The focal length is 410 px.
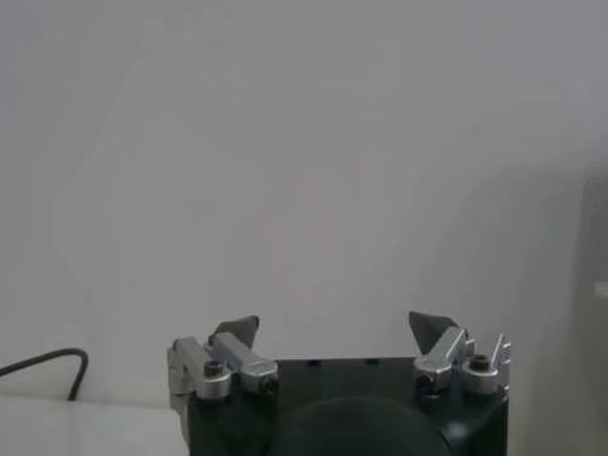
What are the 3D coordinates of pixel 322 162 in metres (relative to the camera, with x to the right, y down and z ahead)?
(0.024, -0.082, 0.519)

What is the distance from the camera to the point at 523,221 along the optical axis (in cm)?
53.8

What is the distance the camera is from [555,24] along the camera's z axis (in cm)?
56.3

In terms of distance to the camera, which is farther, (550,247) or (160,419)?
(550,247)

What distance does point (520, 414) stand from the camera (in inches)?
20.43

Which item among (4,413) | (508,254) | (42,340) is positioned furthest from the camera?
(508,254)

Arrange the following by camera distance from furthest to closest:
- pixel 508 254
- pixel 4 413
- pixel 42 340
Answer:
pixel 508 254 → pixel 42 340 → pixel 4 413

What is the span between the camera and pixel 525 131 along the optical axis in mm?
547

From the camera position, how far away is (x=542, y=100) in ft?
1.814

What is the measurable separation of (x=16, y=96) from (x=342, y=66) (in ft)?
1.289

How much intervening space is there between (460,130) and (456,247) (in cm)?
15.6

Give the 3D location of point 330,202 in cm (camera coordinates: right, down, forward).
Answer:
(3.4, -3.2, 51.7)

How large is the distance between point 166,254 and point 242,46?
10.83 inches

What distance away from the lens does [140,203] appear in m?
0.499

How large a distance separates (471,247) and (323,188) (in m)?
0.210

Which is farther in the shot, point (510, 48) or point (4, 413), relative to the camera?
point (510, 48)

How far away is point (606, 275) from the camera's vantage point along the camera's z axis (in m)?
0.543

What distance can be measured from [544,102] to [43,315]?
69.9cm

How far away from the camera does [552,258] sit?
21.18 inches

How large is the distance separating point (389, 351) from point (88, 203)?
1.339 feet

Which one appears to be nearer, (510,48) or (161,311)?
(161,311)

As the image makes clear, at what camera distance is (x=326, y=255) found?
51.2 cm

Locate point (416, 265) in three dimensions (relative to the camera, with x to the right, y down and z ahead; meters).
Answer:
(0.146, 0.049, 0.521)
